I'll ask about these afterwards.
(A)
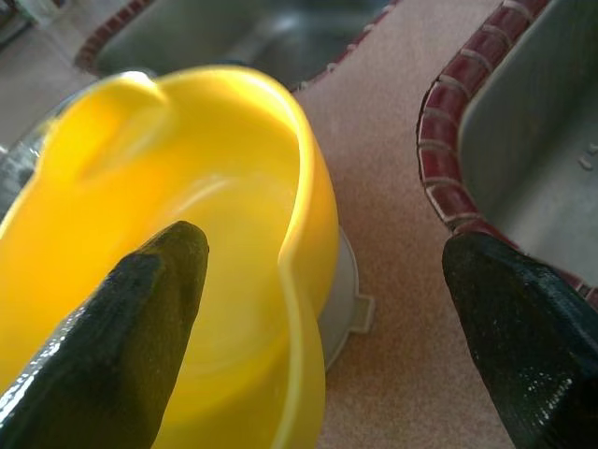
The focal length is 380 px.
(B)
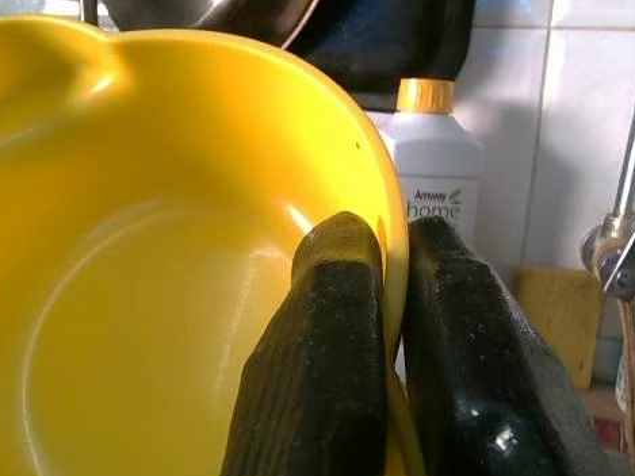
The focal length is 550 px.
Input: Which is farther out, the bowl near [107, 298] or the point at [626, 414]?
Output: point at [626, 414]
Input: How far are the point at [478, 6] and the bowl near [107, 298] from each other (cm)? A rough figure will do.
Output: 38
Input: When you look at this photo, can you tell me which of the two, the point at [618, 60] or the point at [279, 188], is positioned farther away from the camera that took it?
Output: point at [618, 60]
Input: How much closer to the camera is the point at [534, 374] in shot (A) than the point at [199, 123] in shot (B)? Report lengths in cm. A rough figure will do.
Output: 7
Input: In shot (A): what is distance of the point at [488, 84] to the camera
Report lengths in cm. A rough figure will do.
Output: 18
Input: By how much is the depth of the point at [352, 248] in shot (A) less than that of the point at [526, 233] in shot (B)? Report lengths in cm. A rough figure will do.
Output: 29
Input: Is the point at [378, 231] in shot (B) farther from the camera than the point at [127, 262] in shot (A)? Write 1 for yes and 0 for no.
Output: 1
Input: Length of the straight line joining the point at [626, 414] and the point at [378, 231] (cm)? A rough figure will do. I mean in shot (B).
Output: 36
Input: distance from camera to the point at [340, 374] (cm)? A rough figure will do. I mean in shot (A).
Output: 12
